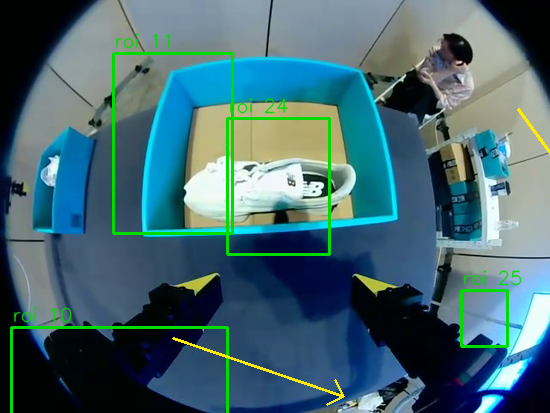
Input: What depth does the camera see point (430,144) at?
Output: 144 cm
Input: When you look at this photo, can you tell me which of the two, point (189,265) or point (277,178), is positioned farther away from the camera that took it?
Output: Point (189,265)
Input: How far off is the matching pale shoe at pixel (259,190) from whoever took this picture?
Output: 26 cm
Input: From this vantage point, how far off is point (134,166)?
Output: 32 cm
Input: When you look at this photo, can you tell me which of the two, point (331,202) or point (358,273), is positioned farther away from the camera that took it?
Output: Point (358,273)
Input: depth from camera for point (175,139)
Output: 28 cm
